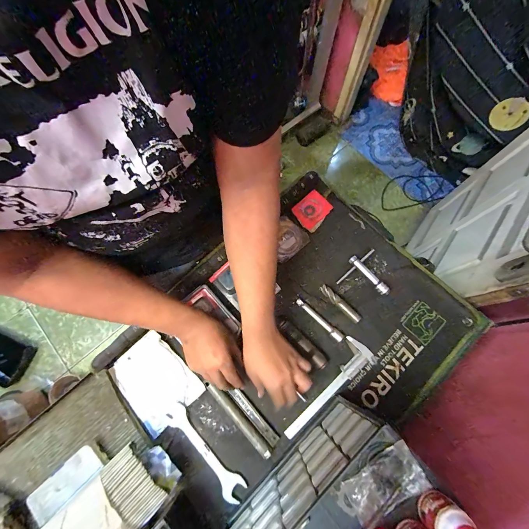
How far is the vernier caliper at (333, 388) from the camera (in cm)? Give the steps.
Edges: (283, 433), (372, 353)
Physical size across the view ≈ 23.4 cm
Size in pixels = √((372 − 283)² + (433 − 353)²) = 120 px
Focal length ≈ 260 px
Distance = focal length × physical size / size in pixels = 260 × 23.4 / 120 = 50.7 cm
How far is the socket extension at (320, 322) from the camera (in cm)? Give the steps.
Edges: (296, 299), (343, 340)
Physical size across the view ≈ 13.2 cm
Size in pixels = √((343 − 296)² + (340 − 299)²) = 62 px
Distance = focal length × physical size / size in pixels = 260 × 13.2 / 62 = 55.4 cm
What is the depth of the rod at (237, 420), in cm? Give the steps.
Edges: (209, 383), (269, 457)
Physical size across the view ≈ 18.1 cm
Size in pixels = √((269 − 209)² + (457 − 383)²) = 95 px
Distance = focal length × physical size / size in pixels = 260 × 18.1 / 95 = 49.5 cm
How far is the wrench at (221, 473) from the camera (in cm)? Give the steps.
Edges: (168, 408), (239, 502)
Physical size across the view ≈ 22.1 cm
Size in pixels = √((239 − 168)² + (502 − 408)²) = 118 px
Distance = focal length × physical size / size in pixels = 260 × 22.1 / 118 = 48.7 cm
